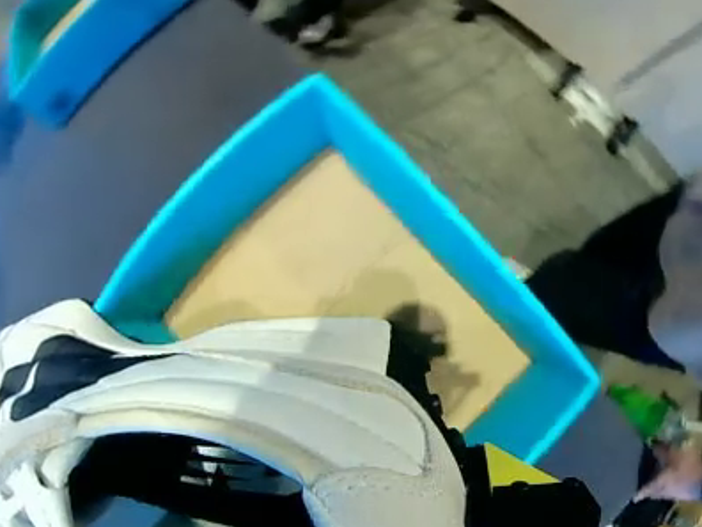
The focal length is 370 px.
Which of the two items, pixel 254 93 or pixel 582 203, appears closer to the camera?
pixel 254 93

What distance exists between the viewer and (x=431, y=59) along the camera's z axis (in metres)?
1.27

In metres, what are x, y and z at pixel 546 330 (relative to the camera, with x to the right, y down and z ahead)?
(0.164, 0.056, 0.280)

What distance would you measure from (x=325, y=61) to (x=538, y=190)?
941 mm

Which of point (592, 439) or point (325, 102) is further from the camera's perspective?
point (592, 439)

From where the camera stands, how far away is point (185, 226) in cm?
32.9

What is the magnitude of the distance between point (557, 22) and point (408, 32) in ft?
1.89

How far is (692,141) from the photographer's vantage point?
35.46 inches

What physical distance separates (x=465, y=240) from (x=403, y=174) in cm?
7.4

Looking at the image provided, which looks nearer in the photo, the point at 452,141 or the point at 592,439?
the point at 592,439

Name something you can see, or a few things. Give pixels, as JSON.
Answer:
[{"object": "white shoe", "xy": [220, 407]}]

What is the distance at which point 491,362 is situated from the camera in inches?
15.60

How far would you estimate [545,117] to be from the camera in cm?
123.8

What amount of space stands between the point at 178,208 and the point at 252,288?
14.7cm

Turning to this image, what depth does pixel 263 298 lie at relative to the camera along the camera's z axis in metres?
0.42

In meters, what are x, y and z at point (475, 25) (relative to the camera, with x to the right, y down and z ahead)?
(0.440, -1.027, 1.291)

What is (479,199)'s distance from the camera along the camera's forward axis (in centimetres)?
120.6

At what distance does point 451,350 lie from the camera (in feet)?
1.31
